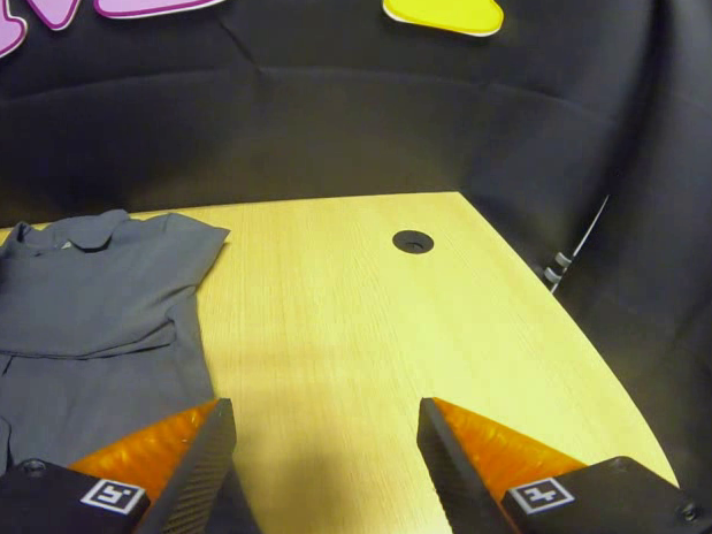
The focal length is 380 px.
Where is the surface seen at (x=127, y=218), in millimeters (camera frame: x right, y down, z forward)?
(-324, -76, 446)

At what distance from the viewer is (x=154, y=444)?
9.5cm

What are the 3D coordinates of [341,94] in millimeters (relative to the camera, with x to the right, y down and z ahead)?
(-15, -233, 397)

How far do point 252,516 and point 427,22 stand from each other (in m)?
0.54

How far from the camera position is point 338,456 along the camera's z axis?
23.9cm

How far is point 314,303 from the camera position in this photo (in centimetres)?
37.5

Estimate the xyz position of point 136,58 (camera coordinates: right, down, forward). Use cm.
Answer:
(-23.0, -25.2, 28.1)

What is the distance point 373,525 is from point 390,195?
0.51m

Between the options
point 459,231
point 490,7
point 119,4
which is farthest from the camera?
point 459,231

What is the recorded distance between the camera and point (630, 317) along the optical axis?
0.47 meters

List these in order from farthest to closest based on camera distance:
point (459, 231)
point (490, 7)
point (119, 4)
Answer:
point (459, 231), point (490, 7), point (119, 4)

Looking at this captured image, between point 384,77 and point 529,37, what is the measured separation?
0.696 ft

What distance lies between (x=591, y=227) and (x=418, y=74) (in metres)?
0.40

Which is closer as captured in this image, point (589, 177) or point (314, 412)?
point (314, 412)

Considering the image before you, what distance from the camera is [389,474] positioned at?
8.96 inches

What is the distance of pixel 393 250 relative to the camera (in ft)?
1.51

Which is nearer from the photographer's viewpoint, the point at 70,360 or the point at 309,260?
the point at 70,360

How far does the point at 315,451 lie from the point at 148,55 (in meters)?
0.45

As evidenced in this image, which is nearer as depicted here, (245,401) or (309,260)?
(245,401)

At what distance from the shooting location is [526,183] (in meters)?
0.58

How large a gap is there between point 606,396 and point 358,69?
47.3 centimetres

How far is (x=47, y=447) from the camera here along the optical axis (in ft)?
0.61

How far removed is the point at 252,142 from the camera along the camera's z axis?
431 millimetres
